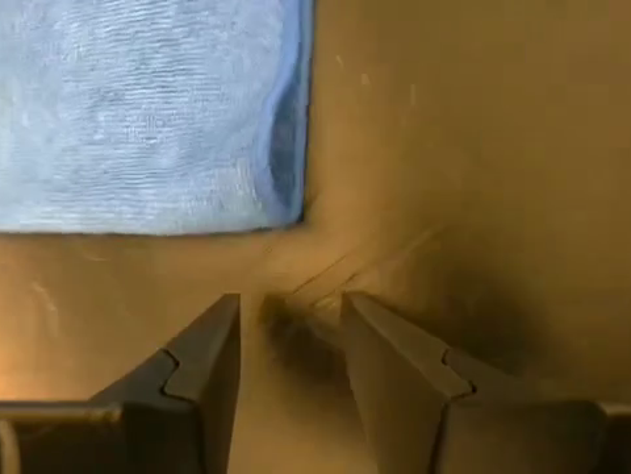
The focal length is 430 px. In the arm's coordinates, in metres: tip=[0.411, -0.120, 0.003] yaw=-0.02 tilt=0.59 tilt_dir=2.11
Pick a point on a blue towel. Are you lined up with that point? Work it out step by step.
Blue towel: pixel (38, 116)
Where the gripper would land: (297, 314)
Offset right in the image: about -0.084 m
Offset up in the image: about 0.065 m
Image right, in the arm's axes = (cos(yaw), sin(yaw)) = (cos(-0.02), sin(-0.02)) = (1.000, -0.020)
Image up, in the arm's axes = (-sin(yaw), cos(yaw)) = (0.020, 1.000)
Move = offset right * image right + offset up * image up = -0.084 * (1.000, -0.020) + 0.065 * (0.020, 1.000) = (-0.083, 0.067) m
Goal = tip + move = (0.411, -0.120) + (-0.083, 0.067) = (0.328, -0.053) m
Distance to move = sqrt((-0.083)^2 + 0.067^2) = 0.107 m
Lined up (within 0.02 m)? 0.107 >= 0.02, so no
